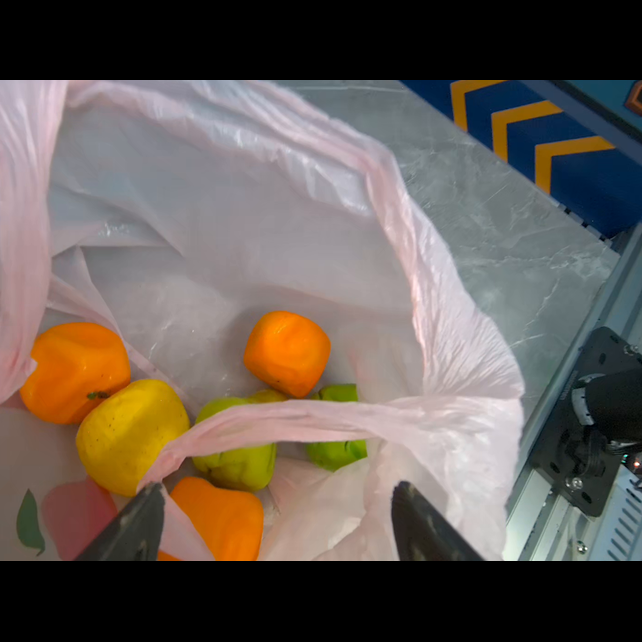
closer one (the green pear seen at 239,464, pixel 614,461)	The green pear seen at 239,464
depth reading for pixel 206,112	12.7 centimeters
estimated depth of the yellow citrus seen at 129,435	18.8 centimeters
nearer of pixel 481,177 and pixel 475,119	Pixel 481,177
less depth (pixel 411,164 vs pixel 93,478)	Pixel 93,478
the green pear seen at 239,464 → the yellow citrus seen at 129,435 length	7.6 centimeters
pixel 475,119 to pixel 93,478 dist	69.7 centimeters
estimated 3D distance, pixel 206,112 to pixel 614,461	46.1 centimeters
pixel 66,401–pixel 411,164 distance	47.8 centimeters
